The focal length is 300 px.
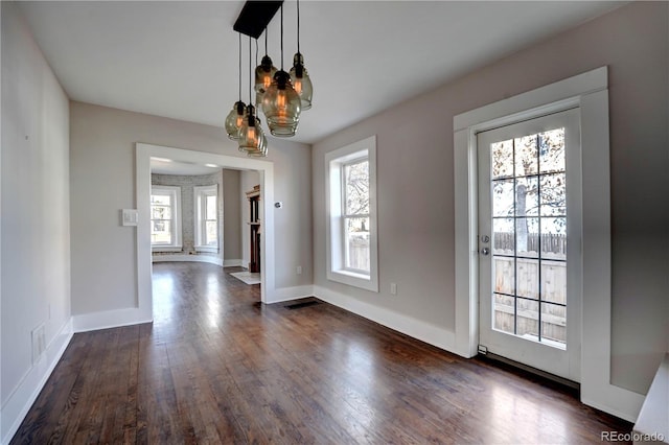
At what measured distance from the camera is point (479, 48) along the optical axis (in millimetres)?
2221

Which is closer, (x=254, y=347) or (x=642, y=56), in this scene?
(x=642, y=56)

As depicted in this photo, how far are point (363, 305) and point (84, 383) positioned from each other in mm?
2692

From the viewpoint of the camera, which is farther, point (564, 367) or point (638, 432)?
point (564, 367)

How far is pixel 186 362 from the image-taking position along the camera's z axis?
2.52 m

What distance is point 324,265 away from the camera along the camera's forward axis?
4574mm

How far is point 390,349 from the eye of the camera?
278cm

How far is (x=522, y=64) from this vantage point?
2246mm

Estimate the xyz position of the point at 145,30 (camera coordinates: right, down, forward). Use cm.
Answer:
(-125, -127, 202)

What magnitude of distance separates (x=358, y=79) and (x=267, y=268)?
2838 millimetres

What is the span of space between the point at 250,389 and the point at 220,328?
4.57 ft

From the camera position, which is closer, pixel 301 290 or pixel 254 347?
pixel 254 347

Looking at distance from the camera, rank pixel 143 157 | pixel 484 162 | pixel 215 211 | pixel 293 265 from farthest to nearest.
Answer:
pixel 215 211, pixel 293 265, pixel 143 157, pixel 484 162

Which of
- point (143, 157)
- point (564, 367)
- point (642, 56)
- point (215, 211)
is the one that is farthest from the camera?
point (215, 211)

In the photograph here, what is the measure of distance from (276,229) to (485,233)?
288 centimetres

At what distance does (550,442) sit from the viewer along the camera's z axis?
158 centimetres

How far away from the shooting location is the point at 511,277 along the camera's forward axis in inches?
95.6

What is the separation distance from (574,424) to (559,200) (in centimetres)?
139

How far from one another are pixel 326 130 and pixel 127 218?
262 centimetres

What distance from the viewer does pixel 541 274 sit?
7.38 feet

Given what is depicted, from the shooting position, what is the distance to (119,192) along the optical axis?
3387 millimetres

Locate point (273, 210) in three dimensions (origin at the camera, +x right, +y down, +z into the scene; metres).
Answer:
(-0.90, -0.18, 4.48)

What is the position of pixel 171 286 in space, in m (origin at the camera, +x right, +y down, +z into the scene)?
(-2.95, 1.17, 5.54)
